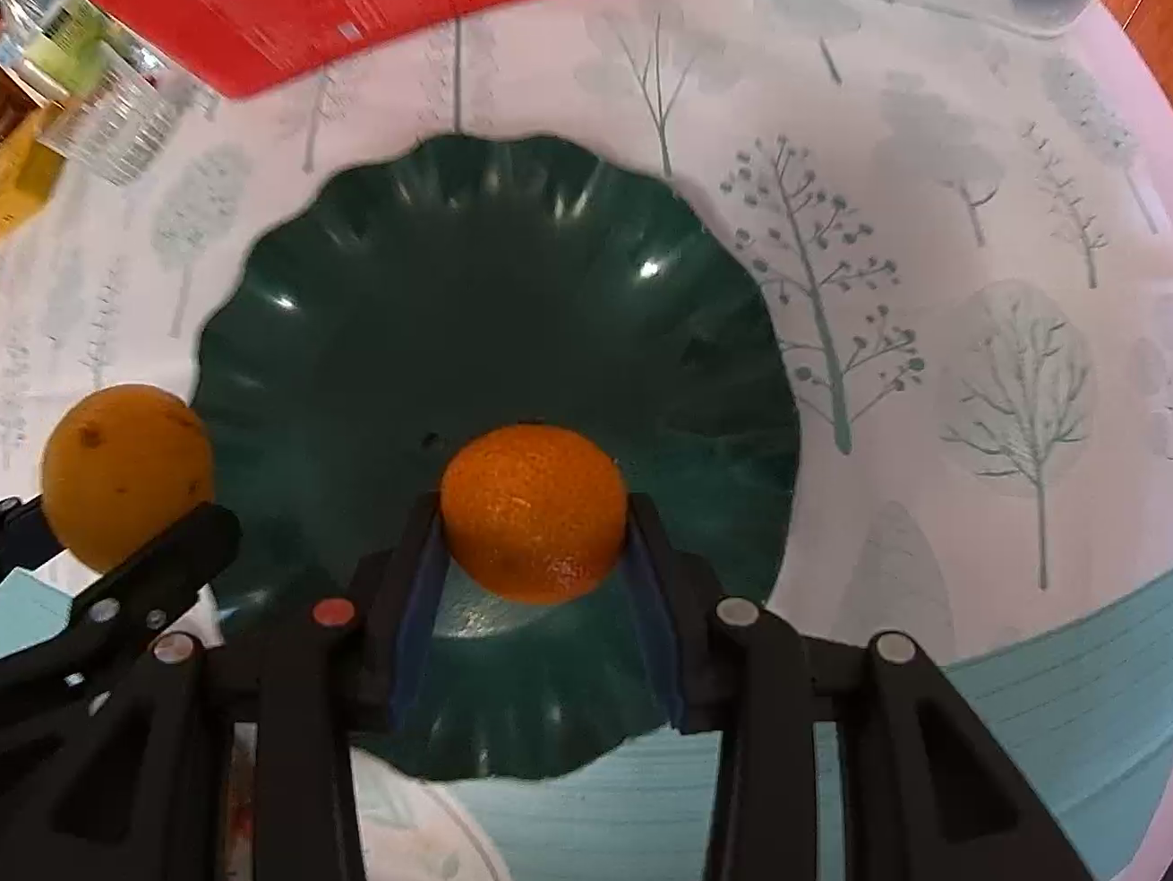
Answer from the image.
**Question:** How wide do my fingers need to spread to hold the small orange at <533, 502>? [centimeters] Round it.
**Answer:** About 4 centimeters across.

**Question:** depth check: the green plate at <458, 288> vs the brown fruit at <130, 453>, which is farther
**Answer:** The green plate is further.

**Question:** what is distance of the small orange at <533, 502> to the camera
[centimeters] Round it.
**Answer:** Looks like 10 centimeters.

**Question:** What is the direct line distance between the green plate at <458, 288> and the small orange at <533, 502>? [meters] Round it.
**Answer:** Just about 0.13 meters.

